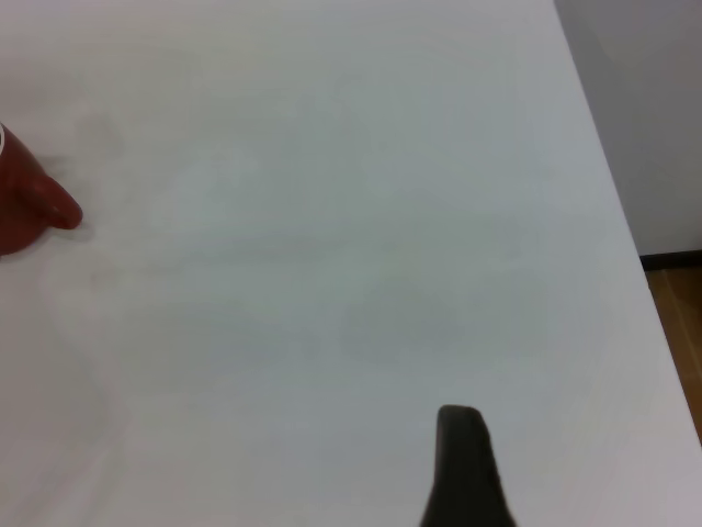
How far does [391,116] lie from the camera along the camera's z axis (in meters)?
0.60

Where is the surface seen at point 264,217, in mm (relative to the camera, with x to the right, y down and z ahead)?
(-67, -43, 554)

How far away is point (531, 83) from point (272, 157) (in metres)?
0.25

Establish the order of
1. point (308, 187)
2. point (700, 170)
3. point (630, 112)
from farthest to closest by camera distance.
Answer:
point (700, 170) → point (630, 112) → point (308, 187)

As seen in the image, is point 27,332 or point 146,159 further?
point 146,159

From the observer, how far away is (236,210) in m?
0.56

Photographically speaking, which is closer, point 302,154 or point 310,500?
point 310,500

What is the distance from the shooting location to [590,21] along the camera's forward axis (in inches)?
30.38

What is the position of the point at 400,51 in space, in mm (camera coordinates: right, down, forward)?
(54, -209, 643)

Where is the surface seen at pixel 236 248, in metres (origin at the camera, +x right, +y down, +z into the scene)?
(-0.088, -0.017, 0.541)

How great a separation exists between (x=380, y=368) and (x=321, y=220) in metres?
0.14

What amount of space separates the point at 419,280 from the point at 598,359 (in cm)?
14.2

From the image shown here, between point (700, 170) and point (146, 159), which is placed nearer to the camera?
point (146, 159)

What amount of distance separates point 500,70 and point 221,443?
1.368 ft

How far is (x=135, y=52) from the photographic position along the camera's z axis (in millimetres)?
650

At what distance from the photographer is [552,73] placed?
625mm

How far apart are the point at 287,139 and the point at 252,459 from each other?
28.0cm

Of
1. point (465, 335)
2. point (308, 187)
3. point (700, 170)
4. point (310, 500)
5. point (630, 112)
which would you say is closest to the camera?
point (310, 500)

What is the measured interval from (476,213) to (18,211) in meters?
0.36

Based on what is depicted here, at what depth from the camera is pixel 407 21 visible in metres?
0.66

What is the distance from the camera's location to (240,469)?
455mm

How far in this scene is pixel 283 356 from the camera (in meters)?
0.49

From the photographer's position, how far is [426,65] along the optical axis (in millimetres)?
634
